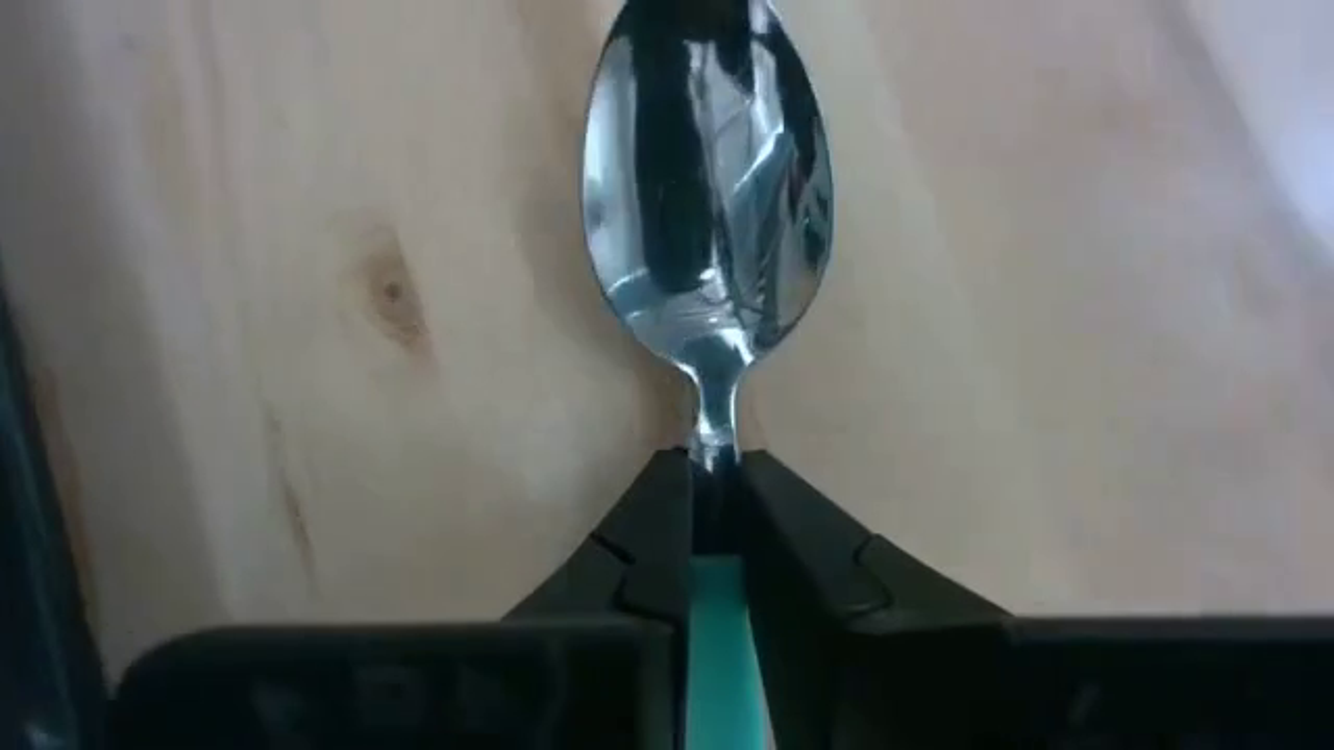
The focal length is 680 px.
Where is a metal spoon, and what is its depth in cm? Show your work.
Position in the image: (705, 148)
Edges: (586, 237), (830, 237)
Span in pixels = 830 - 586 = 244 px
Real span ~ 3.7 cm
Depth = focal length * real span / span in pixels = 680 * 3.7 / 244 = 10.3 cm
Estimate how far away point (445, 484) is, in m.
0.12
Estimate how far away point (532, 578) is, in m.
0.11
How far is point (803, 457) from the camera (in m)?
0.11
